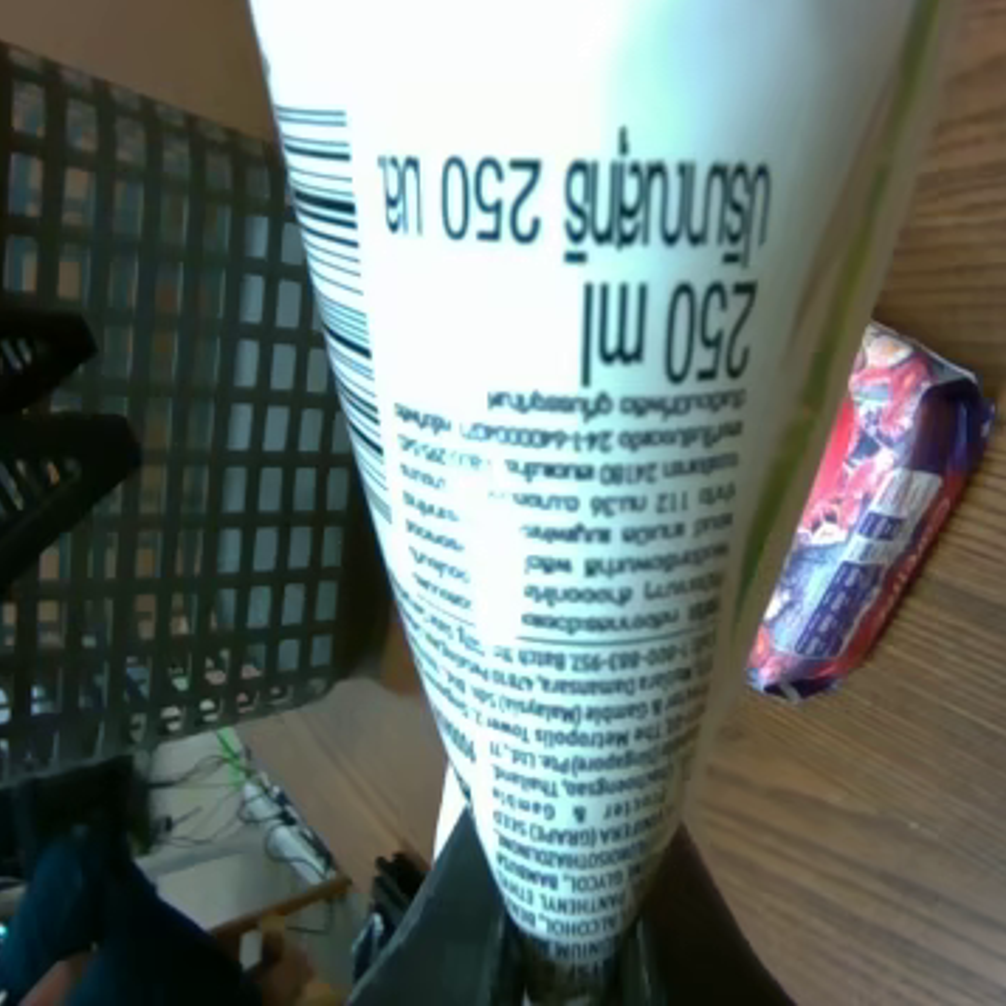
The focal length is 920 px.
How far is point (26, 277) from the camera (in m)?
0.42
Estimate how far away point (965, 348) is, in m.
0.32
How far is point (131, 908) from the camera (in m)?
2.07
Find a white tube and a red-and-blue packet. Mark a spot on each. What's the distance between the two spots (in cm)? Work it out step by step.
White tube: pixel (598, 170), depth: about 4.9 cm
Red-and-blue packet: pixel (911, 424), depth: about 27.9 cm
Gap across the image: about 10.3 cm
Depth gap = 27.9 - 4.9 = 23.0 cm
Straight-line distance = sqrt(gap across the image^2 + depth gap^2) = sqrt(10.3^2 + 23.0^2) = 25.2 cm
